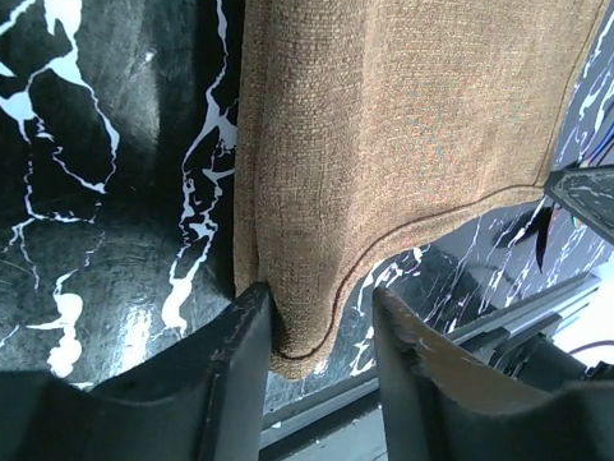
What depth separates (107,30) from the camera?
0.10m

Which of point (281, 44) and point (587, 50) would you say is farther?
point (587, 50)

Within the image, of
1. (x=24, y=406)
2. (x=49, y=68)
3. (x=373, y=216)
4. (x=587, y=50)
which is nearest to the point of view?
(x=24, y=406)

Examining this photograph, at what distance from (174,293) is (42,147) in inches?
2.42

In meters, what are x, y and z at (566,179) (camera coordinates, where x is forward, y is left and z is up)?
(0.277, -0.149, 0.029)

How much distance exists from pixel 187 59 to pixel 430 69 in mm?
96

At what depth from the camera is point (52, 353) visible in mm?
135

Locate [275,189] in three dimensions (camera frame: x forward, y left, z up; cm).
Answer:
(13.6, 0.9, 1.1)

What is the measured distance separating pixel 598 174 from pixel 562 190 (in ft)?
0.07

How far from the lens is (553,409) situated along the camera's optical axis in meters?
0.04

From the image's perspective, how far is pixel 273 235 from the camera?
0.14 metres

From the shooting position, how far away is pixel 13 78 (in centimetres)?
9.8

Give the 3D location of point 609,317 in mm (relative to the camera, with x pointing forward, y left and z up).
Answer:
(767, -484, -139)

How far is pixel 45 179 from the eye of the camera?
0.367ft

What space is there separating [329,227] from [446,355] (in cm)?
6.7

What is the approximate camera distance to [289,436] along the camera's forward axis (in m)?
0.27

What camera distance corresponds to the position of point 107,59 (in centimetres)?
10.8

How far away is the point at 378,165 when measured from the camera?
18.5cm

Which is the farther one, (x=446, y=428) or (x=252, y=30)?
(x=252, y=30)

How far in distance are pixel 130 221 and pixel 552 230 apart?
37.4cm

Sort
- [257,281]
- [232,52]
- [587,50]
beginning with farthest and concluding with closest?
[587,50] → [257,281] → [232,52]

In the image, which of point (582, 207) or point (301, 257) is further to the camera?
point (582, 207)

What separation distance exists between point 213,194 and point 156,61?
0.139 ft
